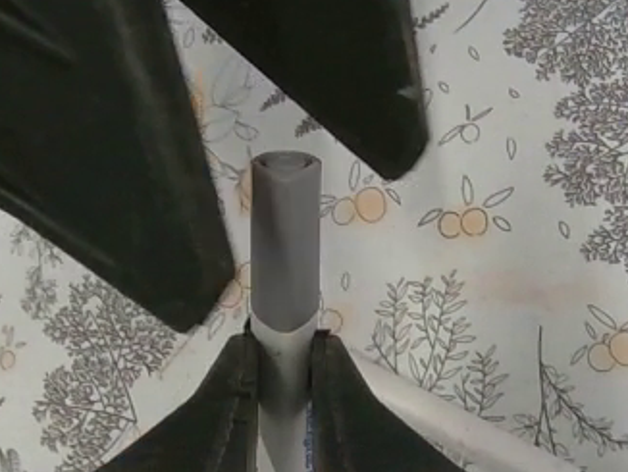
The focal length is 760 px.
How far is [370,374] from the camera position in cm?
25.1

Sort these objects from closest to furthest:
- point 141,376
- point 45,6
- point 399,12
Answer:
point 45,6
point 399,12
point 141,376

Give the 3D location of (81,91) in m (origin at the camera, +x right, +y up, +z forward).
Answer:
(-0.027, 0.017, 0.087)

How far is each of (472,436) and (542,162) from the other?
0.298 ft

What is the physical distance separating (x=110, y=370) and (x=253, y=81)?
12.4cm

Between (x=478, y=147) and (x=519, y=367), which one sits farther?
(x=478, y=147)

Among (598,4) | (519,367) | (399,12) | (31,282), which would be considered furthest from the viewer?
(31,282)

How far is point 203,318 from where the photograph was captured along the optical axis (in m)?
0.096

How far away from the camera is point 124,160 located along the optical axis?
3.49 inches

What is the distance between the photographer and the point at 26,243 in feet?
1.035

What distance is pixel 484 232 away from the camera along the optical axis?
0.250 m

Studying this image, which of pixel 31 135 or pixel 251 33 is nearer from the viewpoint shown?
pixel 31 135

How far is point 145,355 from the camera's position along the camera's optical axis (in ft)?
0.926

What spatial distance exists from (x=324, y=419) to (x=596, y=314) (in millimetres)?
155

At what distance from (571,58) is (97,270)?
204 millimetres

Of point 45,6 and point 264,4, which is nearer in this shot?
point 45,6

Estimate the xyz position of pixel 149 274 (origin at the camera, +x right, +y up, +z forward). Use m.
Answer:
(-0.021, -0.005, 0.095)

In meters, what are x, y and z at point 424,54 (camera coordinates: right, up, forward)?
(0.039, 0.065, 0.273)

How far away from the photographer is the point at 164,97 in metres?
0.087

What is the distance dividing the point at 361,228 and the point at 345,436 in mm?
174

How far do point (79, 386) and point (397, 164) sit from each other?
18.1 centimetres

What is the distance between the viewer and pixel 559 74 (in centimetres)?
25.5

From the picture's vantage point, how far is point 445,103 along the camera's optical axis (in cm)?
26.6
